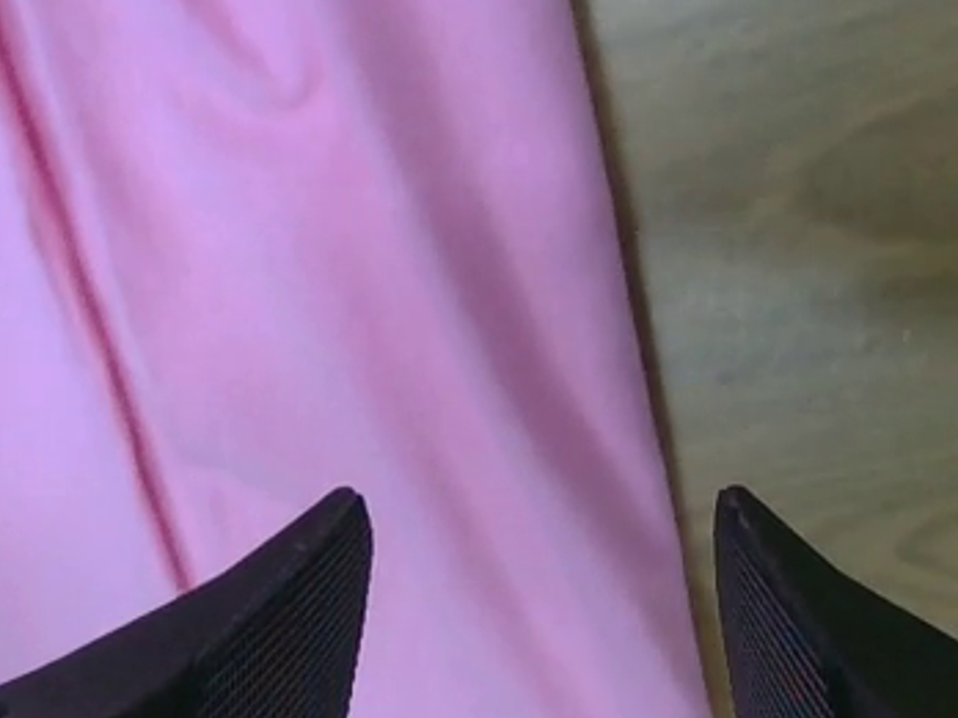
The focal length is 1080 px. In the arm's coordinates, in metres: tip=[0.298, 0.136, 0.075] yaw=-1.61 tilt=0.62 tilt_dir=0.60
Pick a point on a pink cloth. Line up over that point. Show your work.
Pink cloth: pixel (136, 48)
Where the gripper would land: (677, 355)
Gap right in the image ≈ -0.116 m
Gap up in the image ≈ 0.052 m
Image right, in the arm's axes = (cos(yaw), sin(yaw)) = (cos(-1.61), sin(-1.61)) = (-0.039, -0.999)
Image up, in the arm's axes = (-sin(yaw), cos(yaw)) = (0.999, -0.039)
Move = gap right * image right + gap up * image up = -0.116 * (-0.039, -0.999) + 0.052 * (0.999, -0.039) = (0.056, 0.114) m
New position = tip + move = (0.298, 0.136) + (0.056, 0.114) = (0.354, 0.250) m
Distance to move = sqrt(0.056^2 + 0.114^2) = 0.127 m
Lined up already (within 0.02 m)? 0.127 >= 0.02, so no
